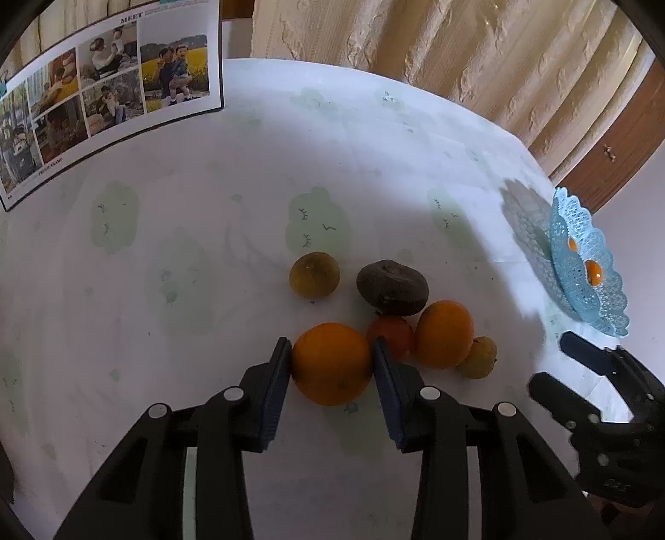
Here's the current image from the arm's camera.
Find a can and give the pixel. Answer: Can not found
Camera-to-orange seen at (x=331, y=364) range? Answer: Approximately 103 millimetres
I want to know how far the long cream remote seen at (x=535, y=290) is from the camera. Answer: Not visible
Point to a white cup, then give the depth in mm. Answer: Not in this picture
